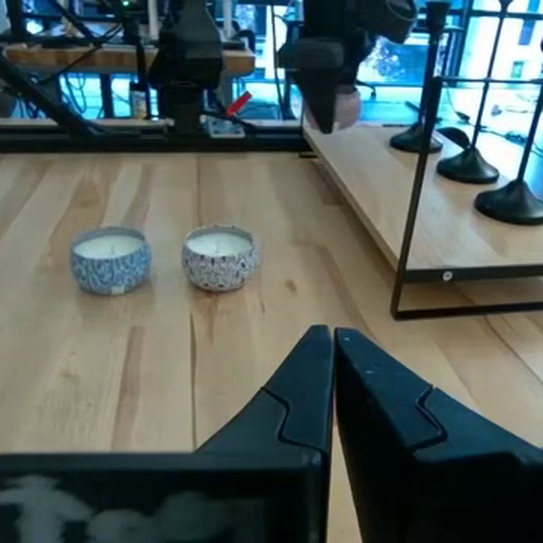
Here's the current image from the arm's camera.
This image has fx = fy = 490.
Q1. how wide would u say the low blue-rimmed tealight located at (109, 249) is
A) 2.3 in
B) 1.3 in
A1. A

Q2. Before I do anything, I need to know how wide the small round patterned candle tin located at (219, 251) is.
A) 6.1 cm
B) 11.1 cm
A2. A

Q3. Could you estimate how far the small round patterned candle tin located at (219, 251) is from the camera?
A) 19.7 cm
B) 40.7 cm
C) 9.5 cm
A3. B

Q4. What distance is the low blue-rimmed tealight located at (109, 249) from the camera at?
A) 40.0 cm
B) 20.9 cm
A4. A

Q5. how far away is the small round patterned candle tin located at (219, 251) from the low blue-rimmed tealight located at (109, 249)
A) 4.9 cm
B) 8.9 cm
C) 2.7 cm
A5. B

